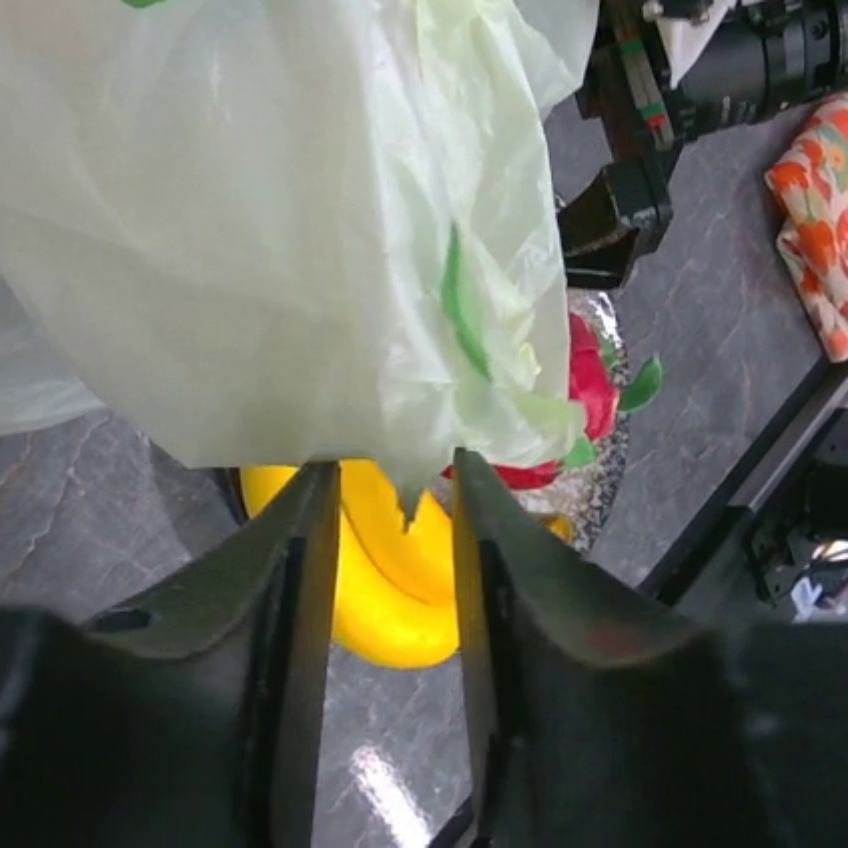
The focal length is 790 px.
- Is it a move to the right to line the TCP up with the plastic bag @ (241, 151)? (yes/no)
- No
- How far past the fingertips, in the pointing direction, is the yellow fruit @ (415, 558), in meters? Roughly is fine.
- The yellow fruit @ (415, 558) is 0.07 meters ahead.
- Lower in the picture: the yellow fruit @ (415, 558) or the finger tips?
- In the picture, the yellow fruit @ (415, 558) appears lower than the finger tips.
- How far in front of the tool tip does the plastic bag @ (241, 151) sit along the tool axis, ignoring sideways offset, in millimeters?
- Looks like 23 millimeters.
